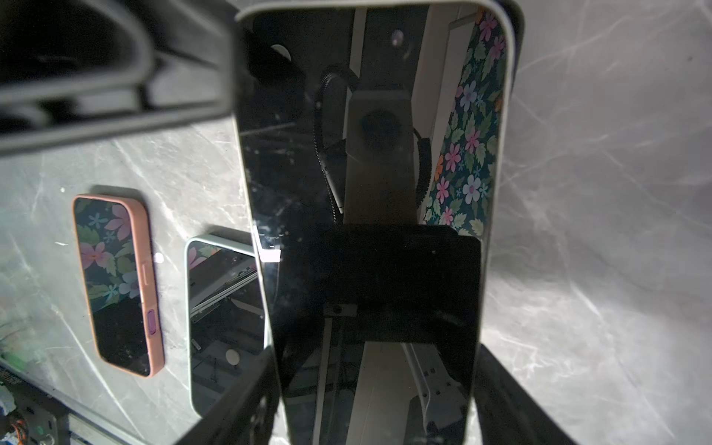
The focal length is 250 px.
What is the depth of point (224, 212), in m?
0.182
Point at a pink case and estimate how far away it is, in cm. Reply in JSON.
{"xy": [137, 212], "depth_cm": 19.5}
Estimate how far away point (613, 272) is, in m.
0.123
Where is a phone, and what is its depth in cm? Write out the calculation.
Pixel: (109, 218)
Edge pixels: (107, 195), (132, 373)
Apparent size = √((132 − 107)² + (373 − 195)²) = 180 px
Real size ≈ 14.9 cm
Depth = focal length × real size ÷ apparent size = 250 × 14.9 ÷ 180 = 20.7 cm
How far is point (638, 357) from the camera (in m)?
0.125
